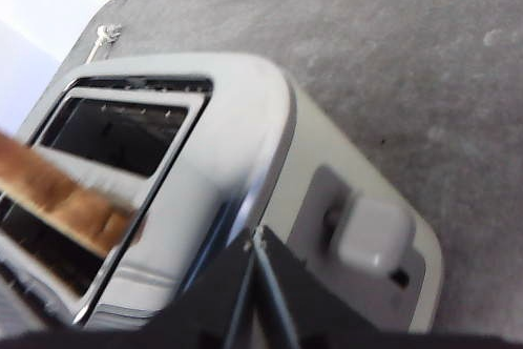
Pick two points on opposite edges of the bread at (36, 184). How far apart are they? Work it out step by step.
True size ≈ 2.1 cm
Edge pixels: (22, 206), (50, 163)
Size in pixels = √((50 − 22)² + (206 − 163)²) = 51 px
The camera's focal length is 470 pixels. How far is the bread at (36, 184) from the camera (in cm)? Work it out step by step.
Depth = focal length × true size / size in pixels = 470 × 2.1 / 51 = 19.4 cm
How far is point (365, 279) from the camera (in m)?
0.21
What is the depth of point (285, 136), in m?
0.17
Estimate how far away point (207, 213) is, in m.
0.17
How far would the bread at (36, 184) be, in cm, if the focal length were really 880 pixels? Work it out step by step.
Depth = focal length × true size / size in pixels = 880 × 2.1 / 51 = 36.2 cm
